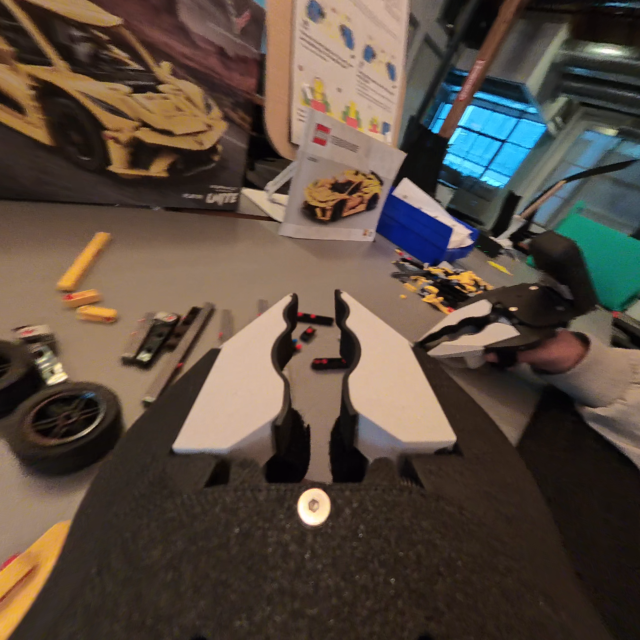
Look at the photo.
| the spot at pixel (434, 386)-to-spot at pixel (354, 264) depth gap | 42.2 cm |
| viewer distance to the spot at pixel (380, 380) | 8.2 cm |
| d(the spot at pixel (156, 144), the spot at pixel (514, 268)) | 126.0 cm |
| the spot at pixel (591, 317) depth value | 89.7 cm |
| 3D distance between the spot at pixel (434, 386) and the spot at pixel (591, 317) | 119.7 cm |
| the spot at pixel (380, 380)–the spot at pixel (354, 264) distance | 44.0 cm |
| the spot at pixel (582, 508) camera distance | 21.6 cm |
